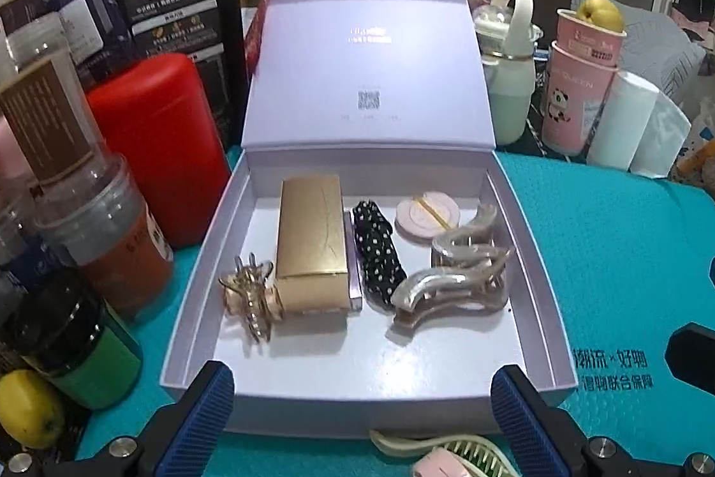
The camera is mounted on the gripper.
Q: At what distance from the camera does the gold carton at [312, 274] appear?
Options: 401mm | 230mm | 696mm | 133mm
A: 230mm
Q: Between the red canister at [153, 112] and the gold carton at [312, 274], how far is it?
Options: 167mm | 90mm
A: 167mm
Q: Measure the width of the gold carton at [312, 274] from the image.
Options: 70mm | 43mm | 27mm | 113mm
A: 43mm
